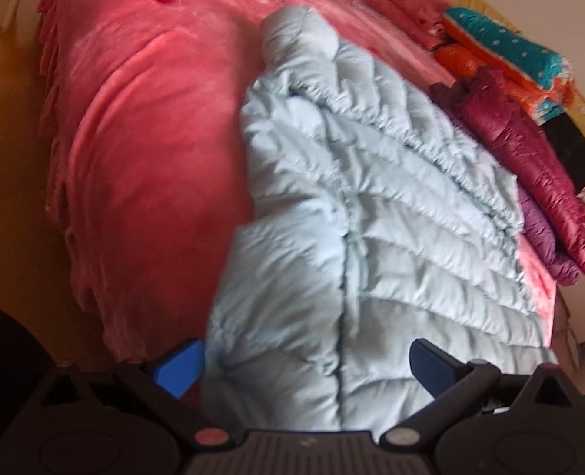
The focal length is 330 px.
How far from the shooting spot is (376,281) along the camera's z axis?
168mm

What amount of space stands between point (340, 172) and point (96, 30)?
270 millimetres

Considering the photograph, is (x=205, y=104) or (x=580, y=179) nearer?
(x=205, y=104)

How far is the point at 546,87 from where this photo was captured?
0.897m

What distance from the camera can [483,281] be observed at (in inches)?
9.97

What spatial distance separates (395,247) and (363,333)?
6.6 cm

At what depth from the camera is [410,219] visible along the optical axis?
0.214 m

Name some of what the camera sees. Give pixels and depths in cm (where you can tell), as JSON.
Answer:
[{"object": "plain pale wall", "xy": [570, 5]}, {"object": "pink plush blanket", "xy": [145, 144], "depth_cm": 18.4}]

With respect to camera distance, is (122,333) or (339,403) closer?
(339,403)

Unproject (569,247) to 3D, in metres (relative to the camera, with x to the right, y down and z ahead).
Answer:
(0.545, 0.004, 0.471)

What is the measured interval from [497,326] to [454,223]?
96 mm

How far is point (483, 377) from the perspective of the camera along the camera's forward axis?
7.4 centimetres

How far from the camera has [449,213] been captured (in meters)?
0.255

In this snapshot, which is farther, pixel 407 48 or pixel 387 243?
pixel 407 48

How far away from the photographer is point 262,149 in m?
0.188

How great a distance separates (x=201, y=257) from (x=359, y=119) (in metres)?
0.183

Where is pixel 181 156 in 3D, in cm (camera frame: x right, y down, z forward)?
(-6.5, -4.9, 18.1)

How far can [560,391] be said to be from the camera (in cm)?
5.9
